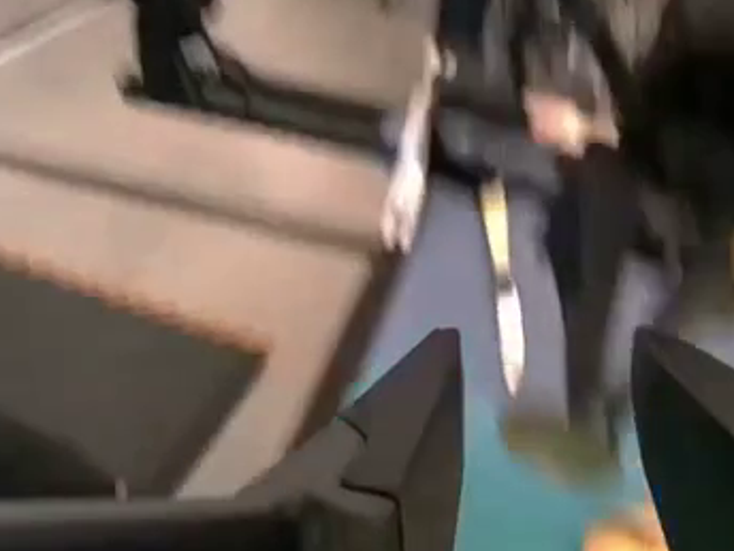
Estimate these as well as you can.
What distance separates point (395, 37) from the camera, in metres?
2.434 metres
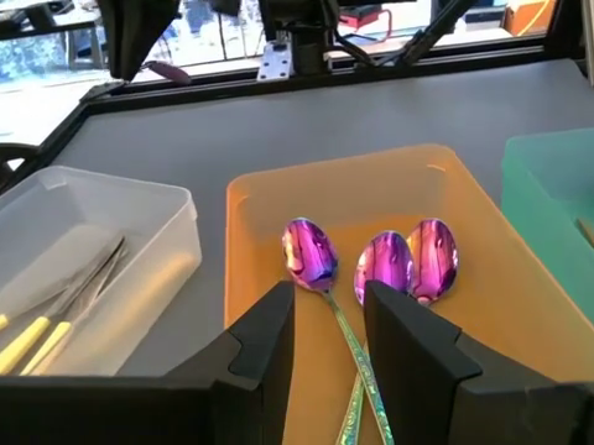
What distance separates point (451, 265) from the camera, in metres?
0.291 metres
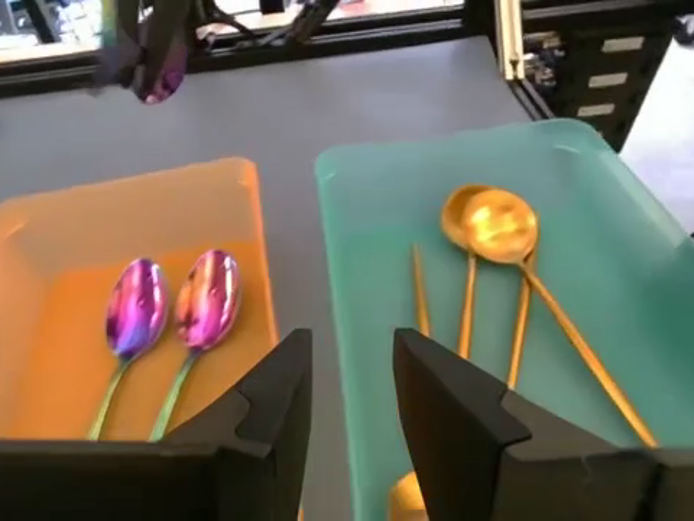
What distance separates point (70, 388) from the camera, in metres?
0.275 metres
